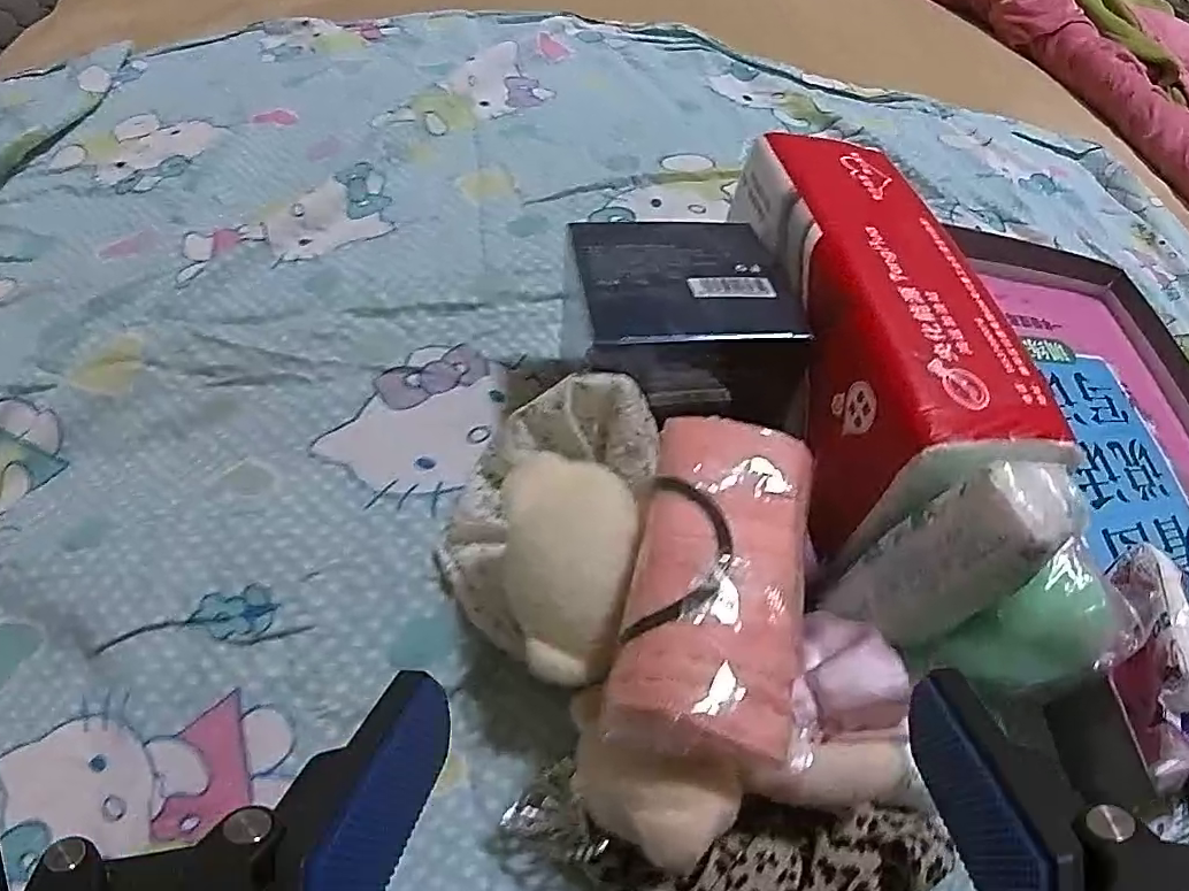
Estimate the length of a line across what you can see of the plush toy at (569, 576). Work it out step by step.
Actual span ~ 6.1 cm
Opposite edges: (568, 686), (572, 460)
Span in pixels = sqrt((572 - 568)**2 + (686 - 460)**2) = 226 px
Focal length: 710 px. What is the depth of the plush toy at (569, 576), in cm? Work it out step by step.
Distance from the camera = focal length * actual span / span in pixels = 710 * 6.1 / 226 = 19.2 cm
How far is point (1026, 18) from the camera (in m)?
0.786
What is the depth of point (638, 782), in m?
0.154
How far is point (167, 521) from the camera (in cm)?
19.4
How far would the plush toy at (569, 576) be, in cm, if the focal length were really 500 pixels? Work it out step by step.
Distance from the camera = focal length * actual span / span in pixels = 500 * 6.1 / 226 = 13.5 cm
